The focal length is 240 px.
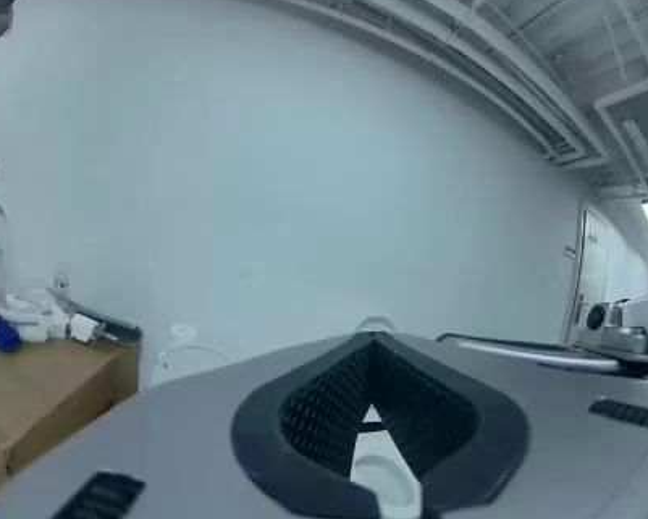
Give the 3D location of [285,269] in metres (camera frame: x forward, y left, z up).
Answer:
(1.147, 0.178, -0.046)

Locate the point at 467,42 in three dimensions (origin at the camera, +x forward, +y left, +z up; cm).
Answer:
(85.4, -76.1, 117.7)

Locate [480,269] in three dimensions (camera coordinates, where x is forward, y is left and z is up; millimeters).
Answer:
(1370, -986, -96)

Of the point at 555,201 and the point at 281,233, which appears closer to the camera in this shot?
the point at 281,233

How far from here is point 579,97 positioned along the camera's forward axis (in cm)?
94.3

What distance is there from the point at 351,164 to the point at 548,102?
1456 mm

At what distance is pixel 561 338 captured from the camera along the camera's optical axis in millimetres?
1645

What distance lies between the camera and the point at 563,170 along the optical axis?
1.55 metres

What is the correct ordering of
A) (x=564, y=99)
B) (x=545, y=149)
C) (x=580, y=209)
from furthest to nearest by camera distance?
(x=580, y=209), (x=545, y=149), (x=564, y=99)

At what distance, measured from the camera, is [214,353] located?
0.84 m

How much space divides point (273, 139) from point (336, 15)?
0.83 metres

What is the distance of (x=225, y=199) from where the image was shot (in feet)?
3.51

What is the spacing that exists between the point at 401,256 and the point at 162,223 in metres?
1.17

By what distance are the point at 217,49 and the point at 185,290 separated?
4.007ft

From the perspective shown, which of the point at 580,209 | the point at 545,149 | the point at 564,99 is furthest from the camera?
the point at 580,209

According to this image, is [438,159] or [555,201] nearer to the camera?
[438,159]

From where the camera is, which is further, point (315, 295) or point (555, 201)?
point (555, 201)

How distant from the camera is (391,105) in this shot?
1.18 m

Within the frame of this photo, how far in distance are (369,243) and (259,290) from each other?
0.57 metres

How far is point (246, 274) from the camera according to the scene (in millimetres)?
1116

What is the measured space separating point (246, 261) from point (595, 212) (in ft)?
11.21

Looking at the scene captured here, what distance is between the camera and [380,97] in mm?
1165

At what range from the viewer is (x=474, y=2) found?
2.150 feet
